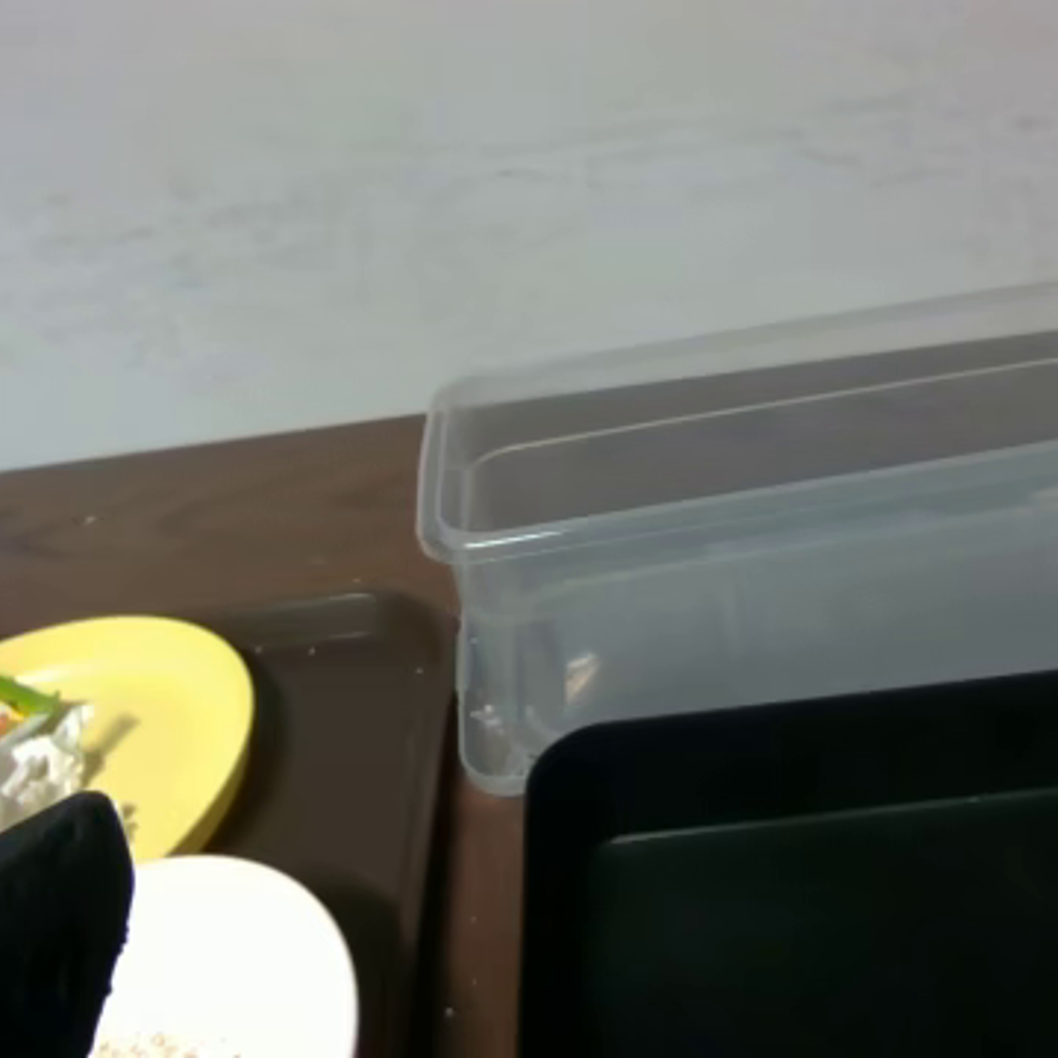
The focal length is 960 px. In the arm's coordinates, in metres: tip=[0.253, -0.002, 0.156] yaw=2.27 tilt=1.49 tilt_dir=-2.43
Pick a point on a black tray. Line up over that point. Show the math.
Black tray: pixel (794, 883)
Going straight down, the gripper lands: below the picture
Offset right in the picture ~ 0.038 m
Offset up in the picture ~ 0.129 m
Picture right, in the arm's axes = (cos(yaw), sin(yaw)) = (cos(2.27), sin(2.27)) = (-0.644, 0.765)
Picture up, in the arm's axes = (-sin(yaw), cos(yaw)) = (-0.765, -0.644)
Move = offset right * picture right + offset up * picture up = 0.038 * (-0.644, 0.765) + 0.129 * (-0.765, -0.644) = (-0.123, -0.054) m
Target = tip + move = (0.253, -0.002) + (-0.123, -0.054) = (0.130, -0.056) m
Distance to move = sqrt((-0.123)**2 + (-0.054)**2) = 0.134 m
Already lined up (within 0.02 m)? 0.134 >= 0.02, so no
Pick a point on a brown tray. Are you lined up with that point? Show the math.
Brown tray: pixel (348, 650)
Going straight down, the gripper lands: below the picture
Offset right in the picture ~ -0.126 m
Offset up in the picture ~ 0.265 m
Picture right, in the arm's axes = (cos(yaw), sin(yaw)) = (cos(2.27), sin(2.27)) = (-0.644, 0.765)
Picture up, in the arm's axes = (-sin(yaw), cos(yaw)) = (-0.765, -0.644)
Move = offset right * picture right + offset up * picture up = -0.126 * (-0.644, 0.765) + 0.265 * (-0.765, -0.644) = (-0.122, -0.267) m
Target = tip + move = (0.253, -0.002) + (-0.122, -0.267) = (0.131, -0.269) m
Distance to move = sqrt((-0.122)**2 + (-0.267)**2) = 0.294 m
Lined up (within 0.02 m)? 0.294 >= 0.02, so no
